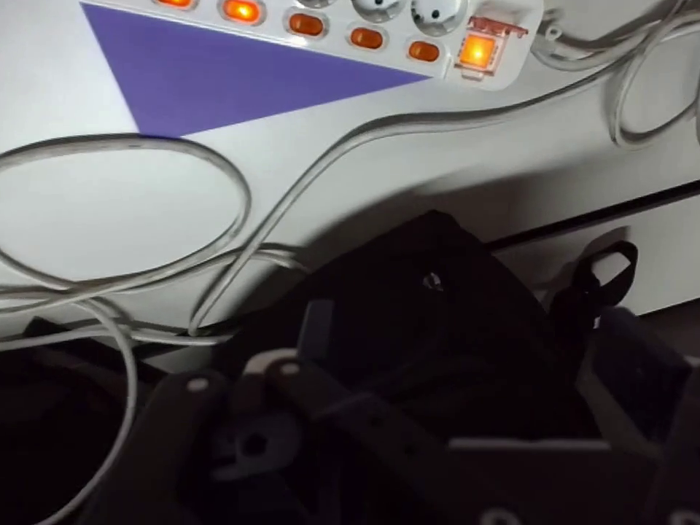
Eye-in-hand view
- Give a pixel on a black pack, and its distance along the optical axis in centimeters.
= <455, 321>, 40.4 centimetres
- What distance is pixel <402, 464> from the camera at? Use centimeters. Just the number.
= 8.2
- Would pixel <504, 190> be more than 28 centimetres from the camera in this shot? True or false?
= true
